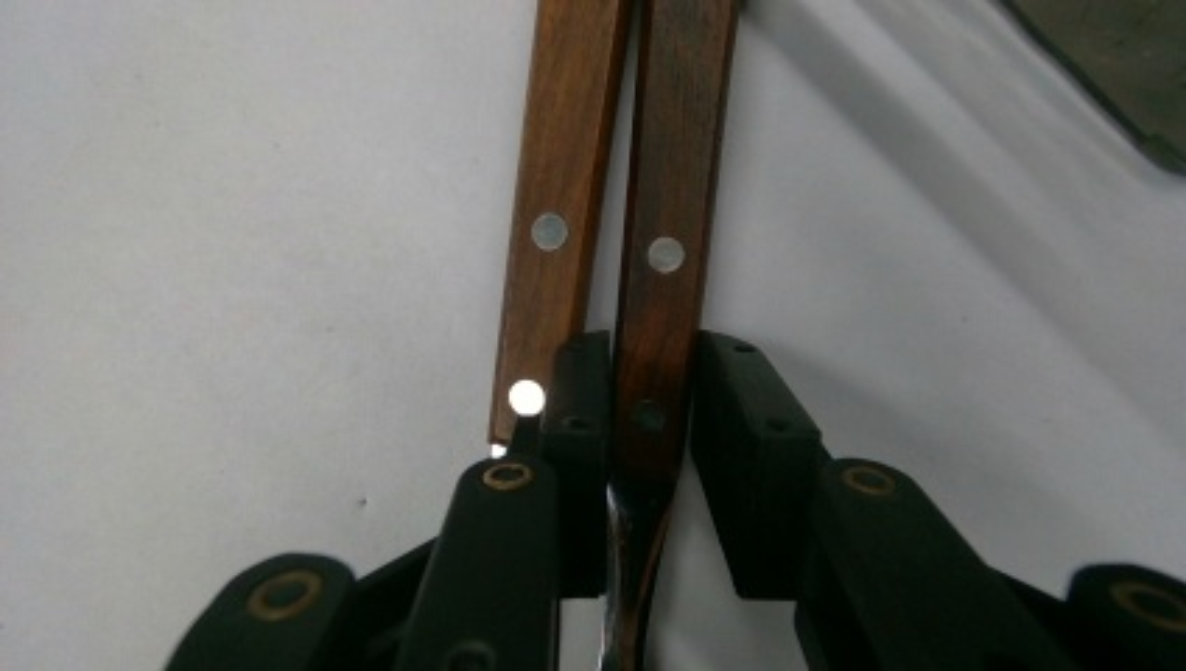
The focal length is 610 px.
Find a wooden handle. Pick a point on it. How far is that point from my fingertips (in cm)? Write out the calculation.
Where the fingertips would meet: pixel (640, 382), depth ≈ 11.2 cm
Wooden handle: pixel (574, 85), depth ≈ 8.6 cm
Forward = object depth - fingertip depth = 8.6 - 11.2 = -2.6 cm
Right of the fingertips ≈ -1.1 cm
Down from the fingertips ≈ -4.4 cm
Total distance = √(forward² + right² + down²) = √((-2.6)² + (-1.1)² + (-4.4)²) = 5.2 cm
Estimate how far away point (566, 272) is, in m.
0.088
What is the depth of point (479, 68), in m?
0.106
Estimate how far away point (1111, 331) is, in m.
0.104
